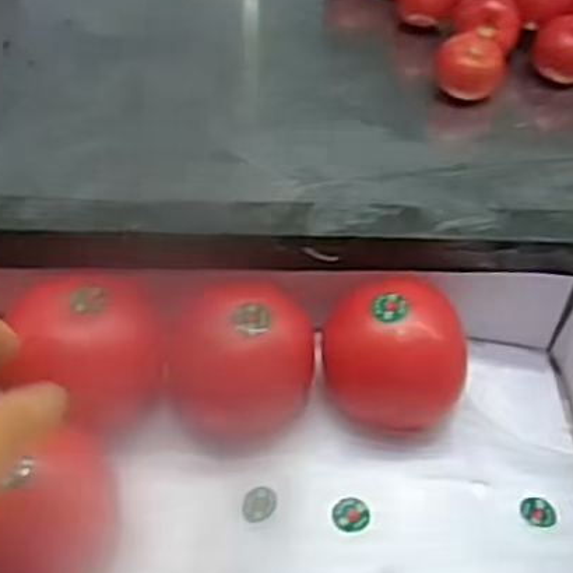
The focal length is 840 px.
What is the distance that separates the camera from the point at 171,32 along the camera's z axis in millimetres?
920

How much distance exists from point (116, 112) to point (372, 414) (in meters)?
0.542

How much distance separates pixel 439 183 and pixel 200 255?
0.410 m

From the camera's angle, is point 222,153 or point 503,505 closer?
point 503,505

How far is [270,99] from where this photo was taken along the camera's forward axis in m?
0.843

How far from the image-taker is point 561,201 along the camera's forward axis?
0.764 meters

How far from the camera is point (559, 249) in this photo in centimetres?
39.6

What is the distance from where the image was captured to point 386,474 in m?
0.376

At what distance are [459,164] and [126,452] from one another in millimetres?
493

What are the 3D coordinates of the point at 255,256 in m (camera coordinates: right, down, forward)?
(-0.014, -0.014, 0.389)

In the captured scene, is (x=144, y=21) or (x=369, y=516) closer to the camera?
(x=369, y=516)

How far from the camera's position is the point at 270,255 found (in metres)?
0.389

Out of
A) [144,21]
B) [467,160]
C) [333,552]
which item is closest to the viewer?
[333,552]

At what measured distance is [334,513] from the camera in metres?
0.369

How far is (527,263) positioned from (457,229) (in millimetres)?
39

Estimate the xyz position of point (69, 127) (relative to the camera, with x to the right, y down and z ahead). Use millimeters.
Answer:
(-207, -152, 818)

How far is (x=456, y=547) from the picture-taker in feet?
1.192

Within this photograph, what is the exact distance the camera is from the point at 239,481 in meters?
0.383

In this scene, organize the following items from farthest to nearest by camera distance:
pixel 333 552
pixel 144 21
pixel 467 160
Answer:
pixel 144 21
pixel 467 160
pixel 333 552

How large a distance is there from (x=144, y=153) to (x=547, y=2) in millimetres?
440

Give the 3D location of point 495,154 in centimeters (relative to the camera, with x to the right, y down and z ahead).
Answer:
(19.8, -12.5, 78.5)

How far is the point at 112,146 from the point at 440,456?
20.70 inches

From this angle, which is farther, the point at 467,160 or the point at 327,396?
the point at 467,160
